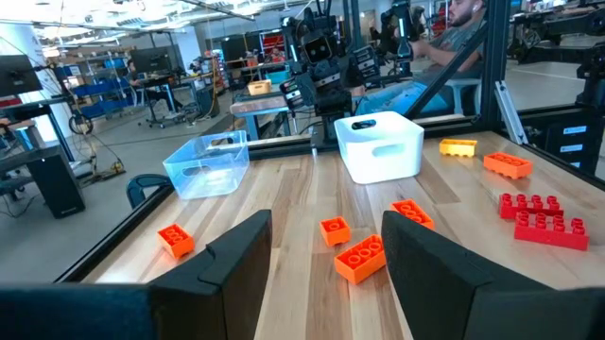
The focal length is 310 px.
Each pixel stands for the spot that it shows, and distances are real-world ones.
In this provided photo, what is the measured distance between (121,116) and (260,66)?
276.3 cm

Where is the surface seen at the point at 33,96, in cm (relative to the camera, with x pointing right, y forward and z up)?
(-321.0, 358.2, 90.1)

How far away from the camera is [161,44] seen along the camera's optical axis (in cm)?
433.7

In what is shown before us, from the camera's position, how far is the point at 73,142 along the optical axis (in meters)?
4.004

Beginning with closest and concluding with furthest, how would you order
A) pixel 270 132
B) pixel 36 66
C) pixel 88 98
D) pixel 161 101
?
pixel 270 132 → pixel 36 66 → pixel 88 98 → pixel 161 101

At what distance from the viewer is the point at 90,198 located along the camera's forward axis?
3.067m

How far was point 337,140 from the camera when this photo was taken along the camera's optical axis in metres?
0.692

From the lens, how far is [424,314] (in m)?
0.078

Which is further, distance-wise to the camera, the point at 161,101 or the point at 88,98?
the point at 161,101

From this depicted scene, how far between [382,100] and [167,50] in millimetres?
4514

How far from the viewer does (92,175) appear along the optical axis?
344.3 cm

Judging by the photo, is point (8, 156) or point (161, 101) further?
point (161, 101)

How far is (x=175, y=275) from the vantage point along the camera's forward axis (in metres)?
0.062

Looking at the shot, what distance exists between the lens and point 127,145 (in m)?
4.257

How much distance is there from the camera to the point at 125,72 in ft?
14.436

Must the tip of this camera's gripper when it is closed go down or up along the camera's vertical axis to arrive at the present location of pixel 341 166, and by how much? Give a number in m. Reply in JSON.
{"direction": "up", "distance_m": 0.032}

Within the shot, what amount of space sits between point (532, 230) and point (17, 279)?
2.698 m

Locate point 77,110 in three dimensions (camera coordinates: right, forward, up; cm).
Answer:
(-295.7, 394.8, 82.0)

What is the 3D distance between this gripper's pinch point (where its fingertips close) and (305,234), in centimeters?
34.0

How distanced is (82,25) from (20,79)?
3.902ft

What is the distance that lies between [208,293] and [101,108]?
5.152m

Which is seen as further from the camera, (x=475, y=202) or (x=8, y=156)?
(x=8, y=156)

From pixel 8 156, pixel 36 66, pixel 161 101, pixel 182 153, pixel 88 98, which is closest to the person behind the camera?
pixel 182 153

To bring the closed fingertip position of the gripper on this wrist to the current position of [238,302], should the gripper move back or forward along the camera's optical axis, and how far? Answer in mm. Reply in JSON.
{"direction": "back", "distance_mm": 45}

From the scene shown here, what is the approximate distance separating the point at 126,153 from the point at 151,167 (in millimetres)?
955

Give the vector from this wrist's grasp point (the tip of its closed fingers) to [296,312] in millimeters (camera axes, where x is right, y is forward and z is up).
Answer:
(-19, 206, -125)

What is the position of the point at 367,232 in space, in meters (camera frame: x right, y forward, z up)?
(0.086, 0.424, -0.083)
